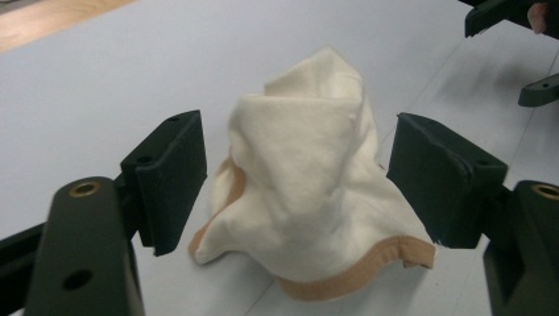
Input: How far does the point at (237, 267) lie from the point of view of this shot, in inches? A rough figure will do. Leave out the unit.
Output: 7
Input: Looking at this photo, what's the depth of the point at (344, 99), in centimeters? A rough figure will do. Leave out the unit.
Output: 13
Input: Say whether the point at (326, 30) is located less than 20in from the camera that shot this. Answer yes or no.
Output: yes
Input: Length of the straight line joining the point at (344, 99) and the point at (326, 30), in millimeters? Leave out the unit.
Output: 226
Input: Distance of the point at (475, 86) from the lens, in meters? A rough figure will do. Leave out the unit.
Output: 0.29
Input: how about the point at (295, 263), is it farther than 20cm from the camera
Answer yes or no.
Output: no
